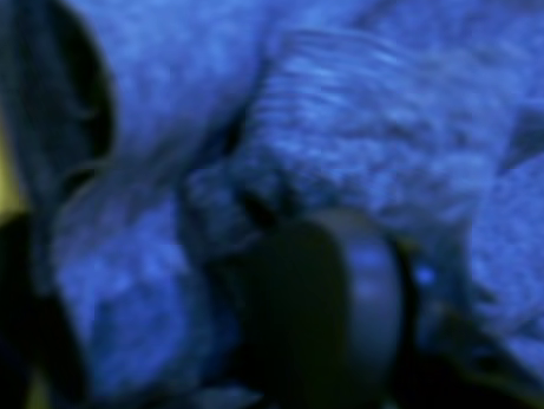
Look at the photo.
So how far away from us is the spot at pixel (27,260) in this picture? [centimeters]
The depth is 10.4 centimeters.

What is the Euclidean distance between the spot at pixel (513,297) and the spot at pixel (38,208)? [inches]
About 5.8 inches, straight-line.

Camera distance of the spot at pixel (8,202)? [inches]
It's roughly 4.6 inches from the lens.

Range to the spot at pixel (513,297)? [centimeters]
20.3 centimeters from the camera.

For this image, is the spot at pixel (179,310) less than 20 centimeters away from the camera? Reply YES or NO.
YES

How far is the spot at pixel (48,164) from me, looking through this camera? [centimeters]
Depth: 11.6 centimeters.

